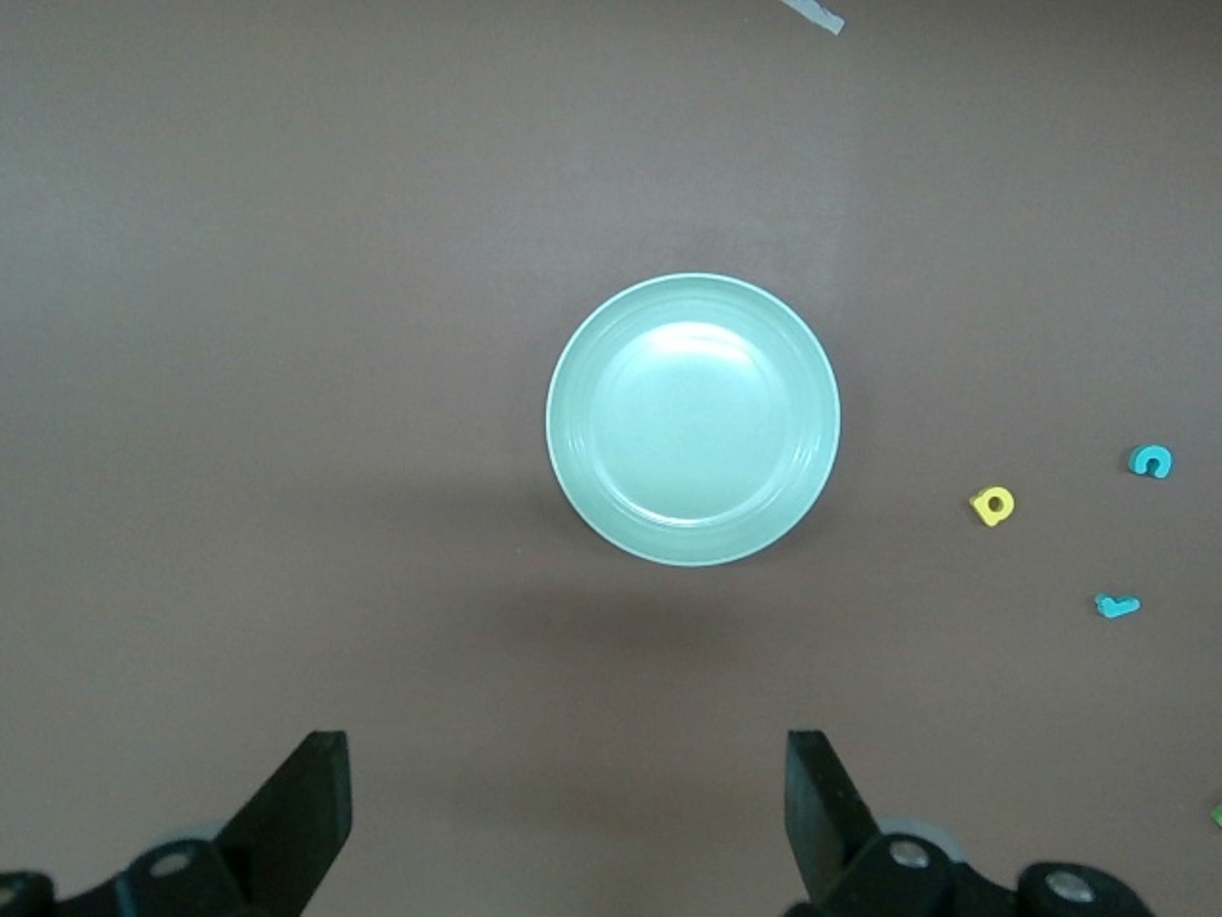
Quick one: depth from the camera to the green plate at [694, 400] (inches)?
Depth: 20.2in.
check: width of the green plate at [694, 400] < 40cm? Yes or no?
Yes
